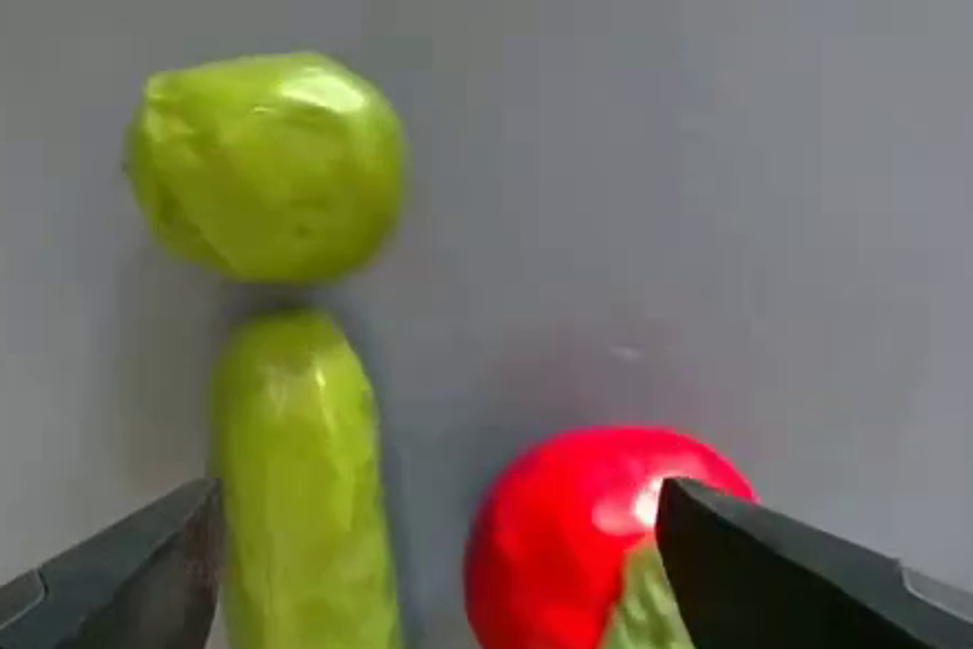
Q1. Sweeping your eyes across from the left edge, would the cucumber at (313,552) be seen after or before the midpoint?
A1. before

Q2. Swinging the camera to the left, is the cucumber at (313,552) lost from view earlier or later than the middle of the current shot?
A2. later

